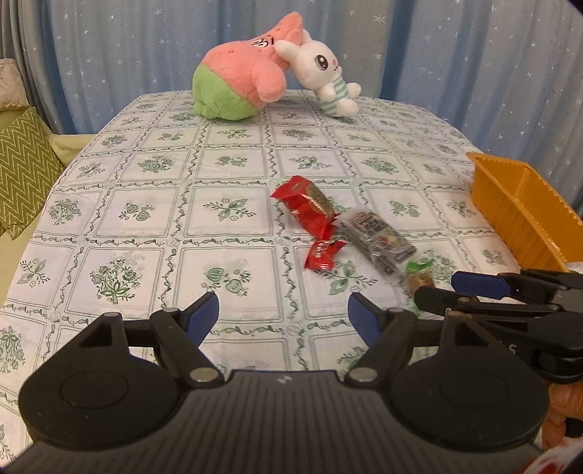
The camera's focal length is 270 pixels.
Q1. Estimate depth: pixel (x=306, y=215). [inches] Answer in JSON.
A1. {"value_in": 9.6}

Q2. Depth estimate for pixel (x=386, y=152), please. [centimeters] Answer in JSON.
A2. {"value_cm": 38.4}

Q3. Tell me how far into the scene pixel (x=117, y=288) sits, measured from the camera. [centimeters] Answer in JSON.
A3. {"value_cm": 19.0}

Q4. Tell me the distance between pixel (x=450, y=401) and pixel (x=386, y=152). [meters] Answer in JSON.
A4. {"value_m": 0.392}

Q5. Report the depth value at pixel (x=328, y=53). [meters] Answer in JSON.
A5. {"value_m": 0.404}

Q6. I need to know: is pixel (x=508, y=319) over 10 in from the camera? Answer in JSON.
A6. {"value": false}

